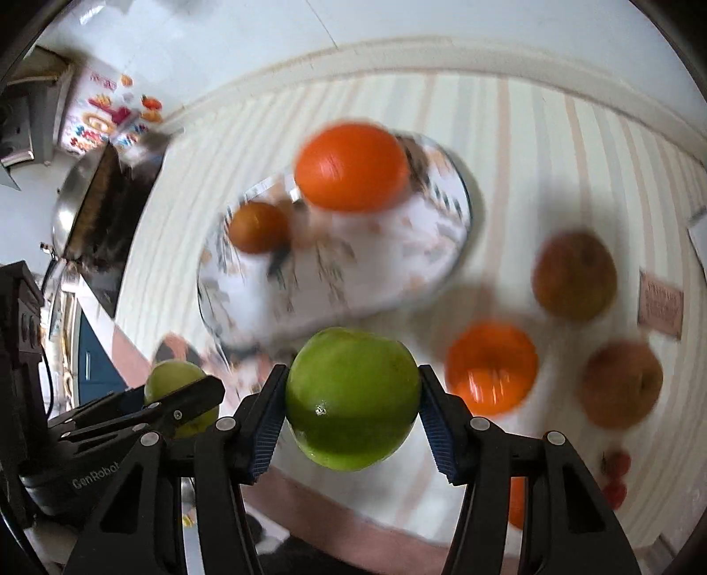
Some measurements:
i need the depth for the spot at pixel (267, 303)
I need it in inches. 9.9 in
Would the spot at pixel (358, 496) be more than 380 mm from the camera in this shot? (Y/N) N
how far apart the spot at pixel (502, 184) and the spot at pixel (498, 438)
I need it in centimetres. 20.7 cm
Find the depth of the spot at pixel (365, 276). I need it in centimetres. 21.6 cm
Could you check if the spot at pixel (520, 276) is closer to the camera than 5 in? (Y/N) N
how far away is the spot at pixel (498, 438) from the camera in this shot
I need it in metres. 0.062 m
